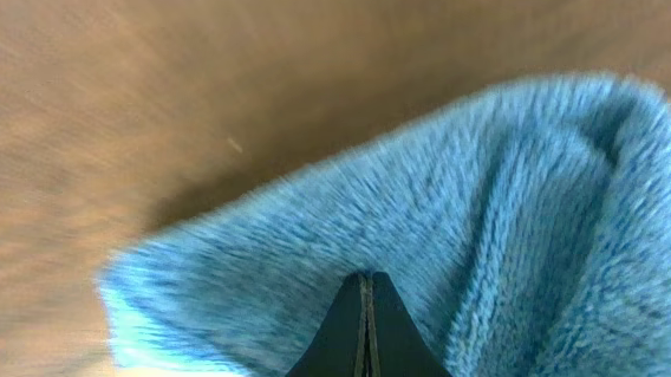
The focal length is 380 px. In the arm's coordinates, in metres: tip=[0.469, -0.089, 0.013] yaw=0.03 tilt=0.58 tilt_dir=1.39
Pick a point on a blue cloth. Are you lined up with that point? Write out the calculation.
Blue cloth: pixel (534, 209)
Going straight down, the gripper lands at: (351, 286)
Offset right in the picture ≈ 0.048 m
Offset up in the picture ≈ 0.024 m
Picture right, in the arm's axes = (cos(yaw), sin(yaw)) = (cos(0.03), sin(0.03)) = (1.000, 0.030)
Picture up, in the arm's axes = (-sin(yaw), cos(yaw)) = (-0.030, 1.000)
Move = offset right × picture right + offset up × picture up = 0.048 × (1.000, 0.030) + 0.024 × (-0.030, 1.000) = (0.047, 0.025) m
New position = tip + move = (0.469, -0.089) + (0.047, 0.025) = (0.516, -0.064) m
Length of the move = √(0.047² + 0.025²) = 0.053 m
Lined up (within 0.02 m)? 0.053 ≥ 0.02, so no
